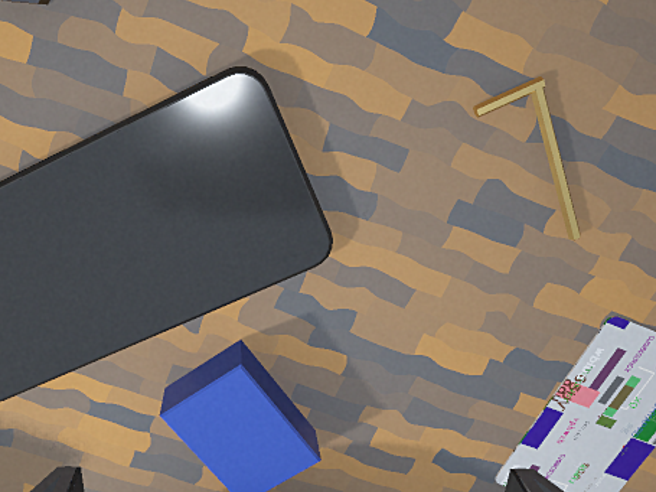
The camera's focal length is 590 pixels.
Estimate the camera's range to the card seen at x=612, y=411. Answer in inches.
It's about 10.0 inches away.
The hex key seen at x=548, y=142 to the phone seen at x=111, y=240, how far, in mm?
Just about 149 millimetres.
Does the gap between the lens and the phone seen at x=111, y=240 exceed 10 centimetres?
yes
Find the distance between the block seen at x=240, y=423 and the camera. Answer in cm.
Close to 21.0 centimetres.
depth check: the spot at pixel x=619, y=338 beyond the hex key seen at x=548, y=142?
yes
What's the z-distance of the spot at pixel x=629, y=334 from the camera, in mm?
Around 243 millimetres.
